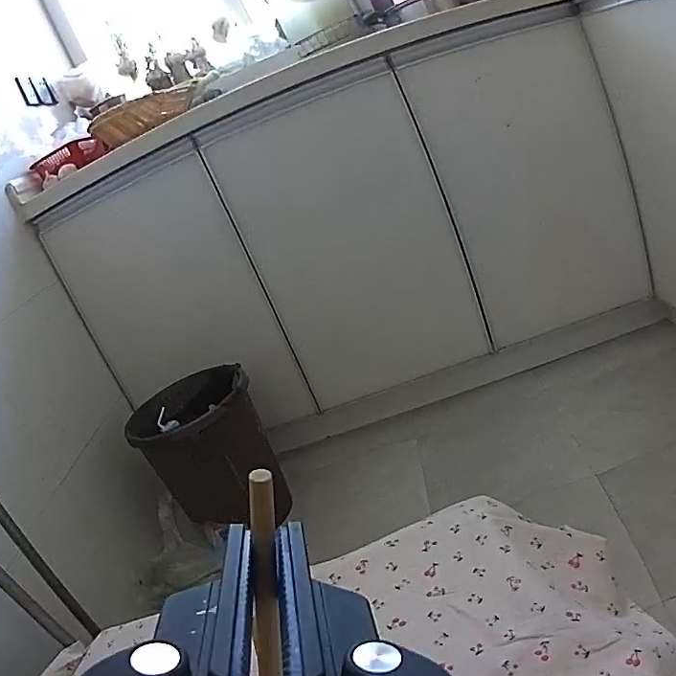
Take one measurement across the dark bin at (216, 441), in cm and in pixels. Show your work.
Actual span ~ 21.9 cm
Opposite edges: (158, 476), (266, 437)
Span in the image = sqrt((266 - 158)**2 + (476 - 437)**2) = 115 px
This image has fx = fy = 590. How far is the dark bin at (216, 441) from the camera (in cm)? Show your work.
Distance = focal length * actual span / span in the image = 590 * 21.9 / 115 = 112.4 cm
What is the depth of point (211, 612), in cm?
9.3
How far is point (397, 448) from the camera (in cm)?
123.4
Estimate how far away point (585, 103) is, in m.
0.931
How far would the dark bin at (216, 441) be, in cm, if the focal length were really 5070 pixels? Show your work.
Distance = focal length * actual span / span in the image = 5070 * 21.9 / 115 = 965.5 cm
